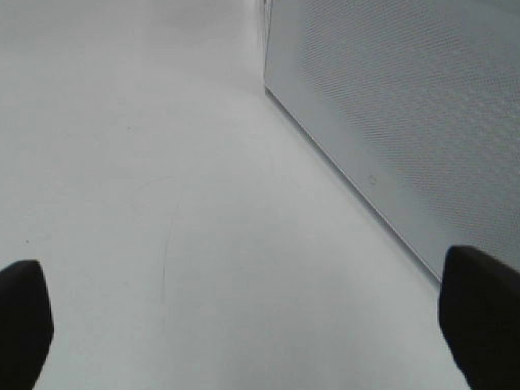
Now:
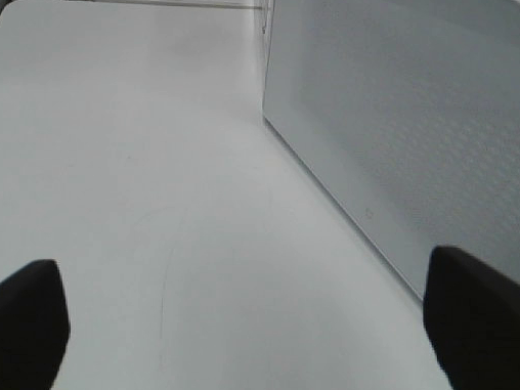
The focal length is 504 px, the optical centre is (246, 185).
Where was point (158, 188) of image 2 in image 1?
[158, 159]
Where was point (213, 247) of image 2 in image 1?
[214, 216]
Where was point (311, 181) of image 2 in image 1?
[313, 151]
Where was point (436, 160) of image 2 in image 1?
[441, 120]
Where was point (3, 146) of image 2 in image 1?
[1, 118]
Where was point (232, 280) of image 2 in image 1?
[234, 248]
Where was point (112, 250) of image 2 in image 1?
[112, 219]
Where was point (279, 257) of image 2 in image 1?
[282, 225]
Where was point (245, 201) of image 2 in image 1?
[246, 170]
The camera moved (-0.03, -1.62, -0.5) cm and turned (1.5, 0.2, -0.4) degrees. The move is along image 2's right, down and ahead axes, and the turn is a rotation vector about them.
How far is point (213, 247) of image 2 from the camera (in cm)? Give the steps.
In image 1: (214, 216)
Lens distortion: small
Without the rotation = (214, 216) rotated by (-1.5, -0.2, 0.4) degrees = (212, 229)
Disparity in y = 229 − 247 = -18 px
Pixels from centre = 229 − 185 = 44 px
Depth = (focal length × move down − pixels from centre × move ahead) / disparity = (504 × (-1.62) − 44 × (-0.5)) / (-18) = (-816.48 − (-22)) / (-18) = -794.48 / (-18) = 44.1 cm
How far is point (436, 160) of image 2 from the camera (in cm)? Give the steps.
In image 1: (441, 120)
Lens distortion: small
Without the rotation = (441, 120) rotated by (-1.5, -0.2, 0.4) degrees = (439, 135)
Disparity in y = 135 − 160 = -25 px
Pixels from centre = 135 − 185 = -50 px
Depth = (focal length × move down − pixels from centre × move ahead) / disparity = (504 × (-1.62) − (-50) × (-0.5)) / (-25) = (-816.48 − 25) / (-25) = -841.48 / (-25) = 33.7 cm
